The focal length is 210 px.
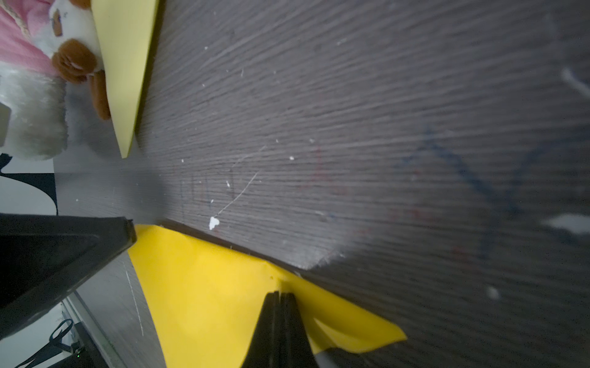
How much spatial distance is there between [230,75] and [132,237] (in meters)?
0.11

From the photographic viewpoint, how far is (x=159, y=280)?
16.0 cm

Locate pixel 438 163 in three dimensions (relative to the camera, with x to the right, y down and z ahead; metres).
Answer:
(0.046, -0.006, 0.062)

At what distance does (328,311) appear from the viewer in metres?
0.09

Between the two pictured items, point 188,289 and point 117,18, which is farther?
point 117,18

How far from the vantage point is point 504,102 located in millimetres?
53

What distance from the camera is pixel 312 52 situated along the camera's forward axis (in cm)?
8.3

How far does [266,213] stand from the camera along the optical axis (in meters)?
0.10

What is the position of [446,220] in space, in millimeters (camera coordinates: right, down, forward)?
(49, 10, 62)

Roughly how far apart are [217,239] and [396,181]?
0.10 meters

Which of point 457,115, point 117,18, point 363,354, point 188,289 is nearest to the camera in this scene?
point 457,115

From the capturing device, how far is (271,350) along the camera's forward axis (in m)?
0.07

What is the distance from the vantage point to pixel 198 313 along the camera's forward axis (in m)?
0.13

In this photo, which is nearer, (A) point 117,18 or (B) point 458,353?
(B) point 458,353

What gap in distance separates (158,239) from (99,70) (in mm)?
171

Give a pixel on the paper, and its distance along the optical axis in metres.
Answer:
(208, 287), 0.128 metres

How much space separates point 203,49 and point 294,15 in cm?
6.3

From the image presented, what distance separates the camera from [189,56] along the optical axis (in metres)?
0.13
